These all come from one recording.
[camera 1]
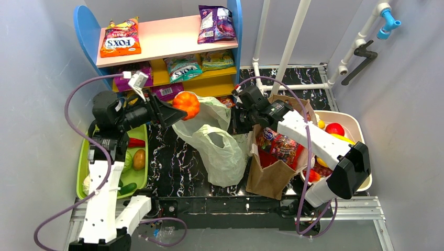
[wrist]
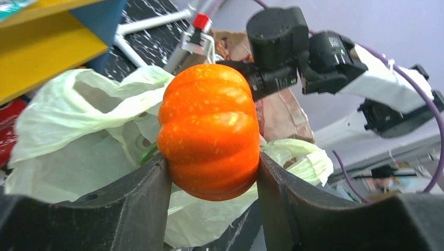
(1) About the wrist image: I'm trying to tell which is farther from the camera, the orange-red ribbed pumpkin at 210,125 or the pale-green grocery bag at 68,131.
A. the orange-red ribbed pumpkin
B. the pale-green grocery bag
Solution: B. the pale-green grocery bag
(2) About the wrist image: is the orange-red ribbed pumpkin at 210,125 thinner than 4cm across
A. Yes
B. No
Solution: B. No
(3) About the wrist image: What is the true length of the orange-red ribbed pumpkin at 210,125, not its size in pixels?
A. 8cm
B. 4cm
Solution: A. 8cm
